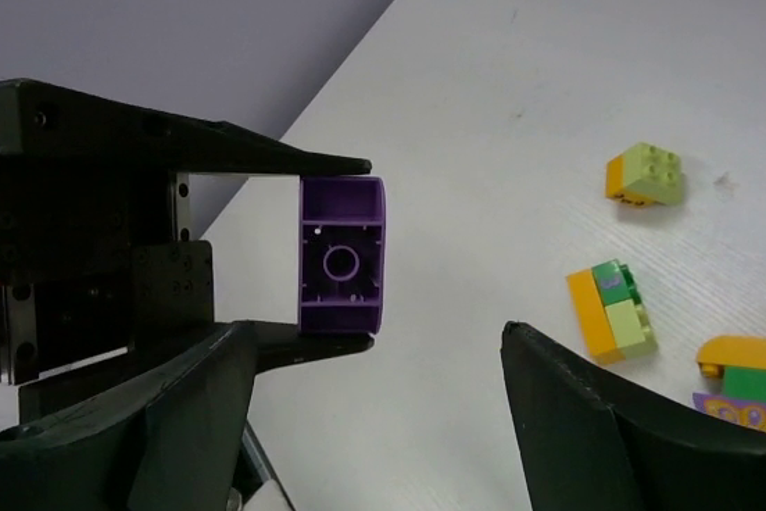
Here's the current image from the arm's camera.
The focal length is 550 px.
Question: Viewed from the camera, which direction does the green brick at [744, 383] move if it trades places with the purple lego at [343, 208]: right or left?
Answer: left

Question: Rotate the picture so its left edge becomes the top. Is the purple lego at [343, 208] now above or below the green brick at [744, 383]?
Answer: above

